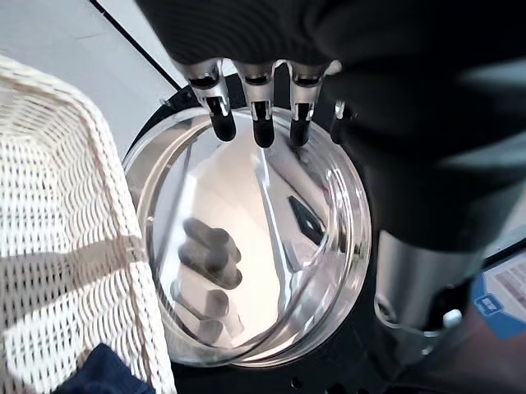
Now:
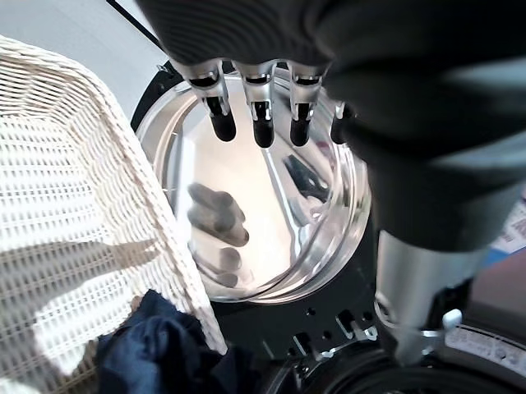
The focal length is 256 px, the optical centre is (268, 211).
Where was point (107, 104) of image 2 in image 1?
[97, 131]
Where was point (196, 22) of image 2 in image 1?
on the gripper
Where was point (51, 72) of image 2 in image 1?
[44, 95]
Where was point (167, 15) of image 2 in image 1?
on the gripper
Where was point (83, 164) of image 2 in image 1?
[60, 190]
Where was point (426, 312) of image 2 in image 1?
on the gripper
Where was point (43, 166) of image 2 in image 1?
[14, 188]
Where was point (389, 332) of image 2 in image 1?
on the gripper
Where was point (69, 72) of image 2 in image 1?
[63, 96]
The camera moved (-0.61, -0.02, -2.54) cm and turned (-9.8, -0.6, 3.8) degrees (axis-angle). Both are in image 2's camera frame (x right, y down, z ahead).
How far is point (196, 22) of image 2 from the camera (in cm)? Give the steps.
Same point in image 1: it moves with the camera, so can't triangulate
Depth ≈ 6.8 cm
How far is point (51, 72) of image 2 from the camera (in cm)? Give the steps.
Same point in image 1: (44, 95)
Lens distortion: small
With the camera's turn undone = (44, 95) rotated by (9.8, 0.6, -3.8) degrees = (19, 56)
Parallax in x = 19 − 51 = -32 px
Pixels from centre = 19 − 268 = -249 px
Depth = (focal length × move right − pixels from centre × move ahead) / parallax = (256 × (-0.61) − (-249) × (-2.54)) / (-32) = (-156.16 − 632.46) / (-32) = -788.62 / (-32) = 24.6 cm
